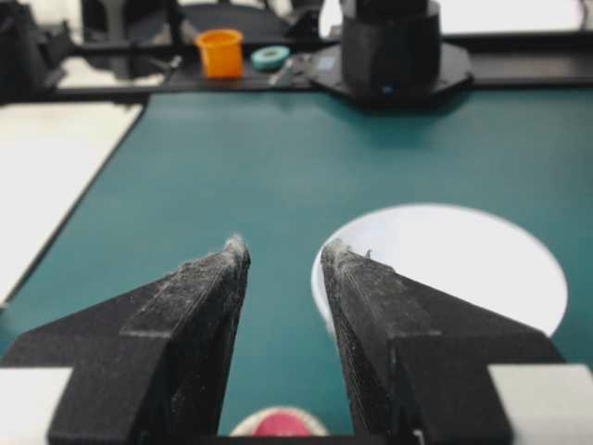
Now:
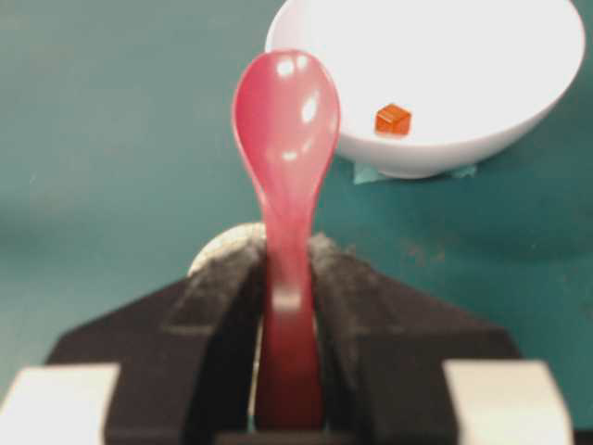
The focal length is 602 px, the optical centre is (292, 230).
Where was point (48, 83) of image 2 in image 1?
[138, 261]
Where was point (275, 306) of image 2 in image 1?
out of view
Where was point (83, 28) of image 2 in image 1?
[174, 217]
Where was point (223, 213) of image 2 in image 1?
[262, 396]
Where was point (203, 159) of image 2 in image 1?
[253, 346]
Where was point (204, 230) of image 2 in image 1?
[244, 409]
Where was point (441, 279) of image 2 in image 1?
out of view
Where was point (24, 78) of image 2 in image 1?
[120, 254]
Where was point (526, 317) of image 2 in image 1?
out of view
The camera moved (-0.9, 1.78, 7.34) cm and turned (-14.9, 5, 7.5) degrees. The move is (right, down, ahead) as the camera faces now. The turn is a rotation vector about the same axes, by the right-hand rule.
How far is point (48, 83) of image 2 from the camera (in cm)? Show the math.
In image 1: (138, 261)
Lens distortion: small
Corrected for the turn = (138, 261) rotated by (14.9, -5, -7.5) degrees = (73, 126)
Parallax in y = 126 - 83 = 43 px
Pixels from centre = 126 - 230 = -104 px
Depth = (focal length · move down - pixels from centre · move ahead) / parallax = (602 · 1.78 - (-104) · 7.34) / 43 = (1071.56 - (-763.36)) / 43 = 1834.92 / 43 = 42.7 cm
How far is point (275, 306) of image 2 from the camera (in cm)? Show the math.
In image 1: out of view, so can't triangulate
Depth ≈ 15.3 cm
